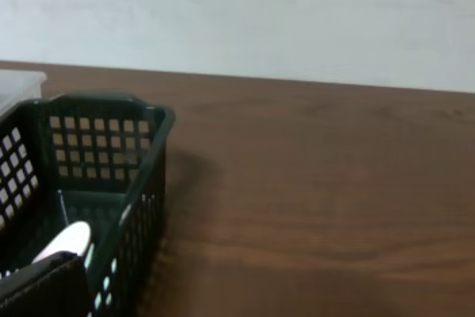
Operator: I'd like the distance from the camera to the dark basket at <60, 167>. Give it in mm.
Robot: 366 millimeters.
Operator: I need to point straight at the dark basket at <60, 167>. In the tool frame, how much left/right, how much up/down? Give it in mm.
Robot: 194 millimeters to the left, 107 millimeters down.
